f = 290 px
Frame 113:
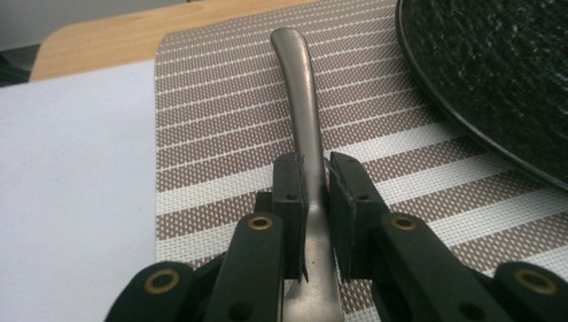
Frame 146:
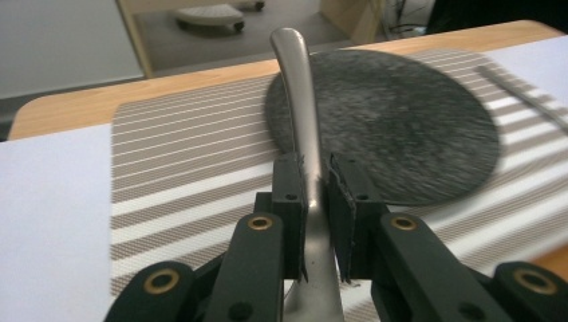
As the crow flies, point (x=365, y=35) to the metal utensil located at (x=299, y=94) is 1593mm.
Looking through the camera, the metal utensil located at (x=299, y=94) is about 128mm away.
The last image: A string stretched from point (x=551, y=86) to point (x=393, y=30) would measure 1361mm.
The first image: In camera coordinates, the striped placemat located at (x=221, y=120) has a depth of 150mm.
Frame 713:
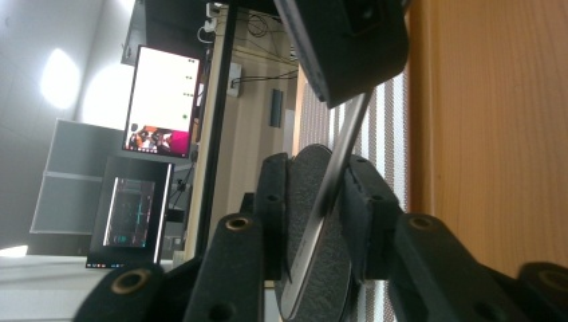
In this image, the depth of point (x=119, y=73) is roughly 3550mm.
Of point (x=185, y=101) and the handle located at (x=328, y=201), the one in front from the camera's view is the handle located at (x=328, y=201).
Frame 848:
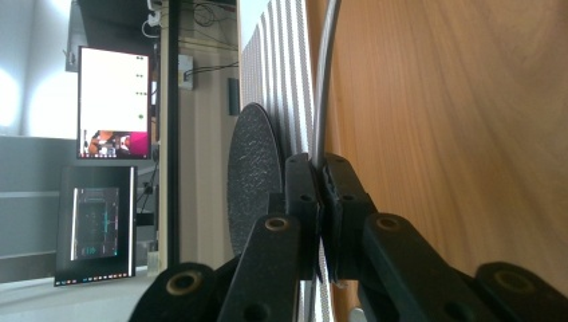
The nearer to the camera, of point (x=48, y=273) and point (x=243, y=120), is point (x=243, y=120).
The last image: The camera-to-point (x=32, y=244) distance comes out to 1604mm.
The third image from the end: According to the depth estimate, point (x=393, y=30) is 1531mm from the camera.
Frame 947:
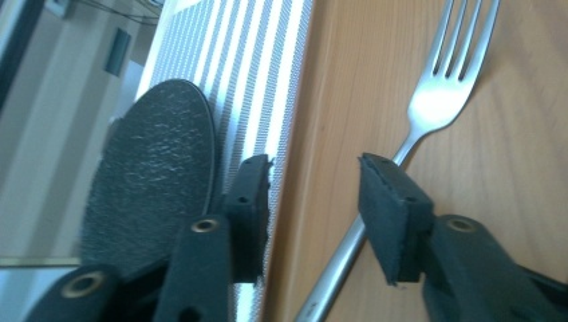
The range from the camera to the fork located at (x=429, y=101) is 134mm.
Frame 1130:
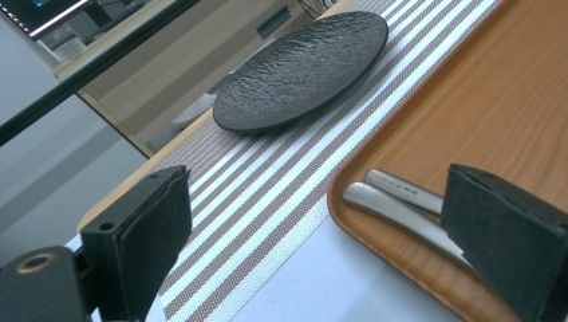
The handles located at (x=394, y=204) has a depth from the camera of 159mm.
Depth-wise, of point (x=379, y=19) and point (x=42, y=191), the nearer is point (x=379, y=19).
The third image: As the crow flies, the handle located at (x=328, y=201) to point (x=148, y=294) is 50mm.
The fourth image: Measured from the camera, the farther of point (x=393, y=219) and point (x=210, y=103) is point (x=210, y=103).
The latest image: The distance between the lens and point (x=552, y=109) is 159mm.
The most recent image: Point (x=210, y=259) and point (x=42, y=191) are 1303mm apart.
